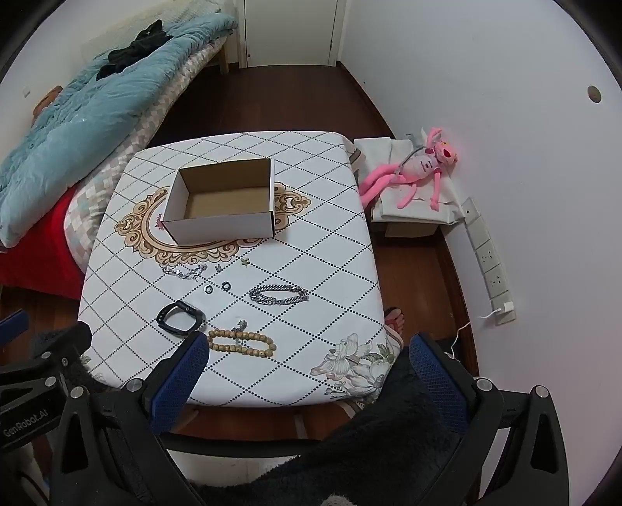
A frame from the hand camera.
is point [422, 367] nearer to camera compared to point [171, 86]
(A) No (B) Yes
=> (B)
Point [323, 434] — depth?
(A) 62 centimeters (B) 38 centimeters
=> (A)
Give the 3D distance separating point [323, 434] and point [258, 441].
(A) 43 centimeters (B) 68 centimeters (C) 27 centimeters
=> (A)
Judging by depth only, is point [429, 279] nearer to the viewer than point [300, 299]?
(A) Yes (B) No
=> (B)
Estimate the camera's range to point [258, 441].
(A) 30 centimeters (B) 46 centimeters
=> (A)
